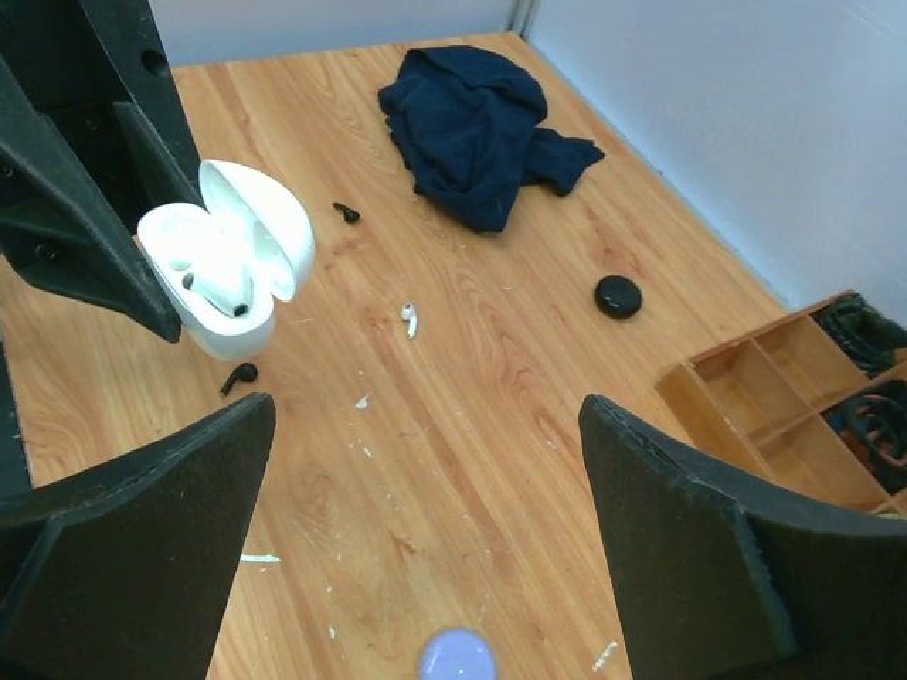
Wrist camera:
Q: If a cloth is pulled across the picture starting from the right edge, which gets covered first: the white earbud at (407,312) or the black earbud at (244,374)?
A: the white earbud
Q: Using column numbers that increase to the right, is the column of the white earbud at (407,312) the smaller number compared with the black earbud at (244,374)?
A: no
